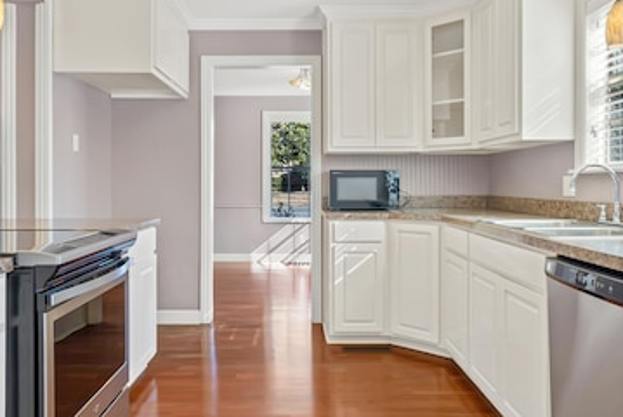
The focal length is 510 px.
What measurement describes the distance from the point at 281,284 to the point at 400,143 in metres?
2.60

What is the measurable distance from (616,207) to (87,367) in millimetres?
2219

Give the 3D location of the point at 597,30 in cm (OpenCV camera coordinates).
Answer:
(148, -92, 268)

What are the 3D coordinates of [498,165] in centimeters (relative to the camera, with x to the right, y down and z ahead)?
(140, -32, 386)

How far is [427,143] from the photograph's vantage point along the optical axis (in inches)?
146

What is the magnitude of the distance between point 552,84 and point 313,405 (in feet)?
6.89

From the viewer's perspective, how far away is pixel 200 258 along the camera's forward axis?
13.3 ft

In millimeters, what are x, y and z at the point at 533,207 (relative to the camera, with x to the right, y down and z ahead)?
(1391, -6, 3246)

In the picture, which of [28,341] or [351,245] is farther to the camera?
[351,245]

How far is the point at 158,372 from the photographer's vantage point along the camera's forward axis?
9.94ft

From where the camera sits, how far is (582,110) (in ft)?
8.97

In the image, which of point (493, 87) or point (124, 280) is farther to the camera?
point (493, 87)

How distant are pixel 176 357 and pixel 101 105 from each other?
1.96m

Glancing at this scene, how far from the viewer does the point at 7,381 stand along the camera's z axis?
4.74ft

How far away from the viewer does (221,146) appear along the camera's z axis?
7.46 meters

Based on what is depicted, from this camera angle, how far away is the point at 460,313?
2.90 meters

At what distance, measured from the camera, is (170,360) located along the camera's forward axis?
3.23 m

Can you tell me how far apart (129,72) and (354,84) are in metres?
1.54

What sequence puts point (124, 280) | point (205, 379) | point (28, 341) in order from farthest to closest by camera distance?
point (205, 379) > point (124, 280) > point (28, 341)

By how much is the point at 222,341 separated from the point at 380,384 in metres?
1.26

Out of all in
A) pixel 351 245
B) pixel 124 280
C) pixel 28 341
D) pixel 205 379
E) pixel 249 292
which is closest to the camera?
pixel 28 341

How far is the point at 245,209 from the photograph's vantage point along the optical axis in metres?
7.56

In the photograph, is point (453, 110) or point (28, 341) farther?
point (453, 110)
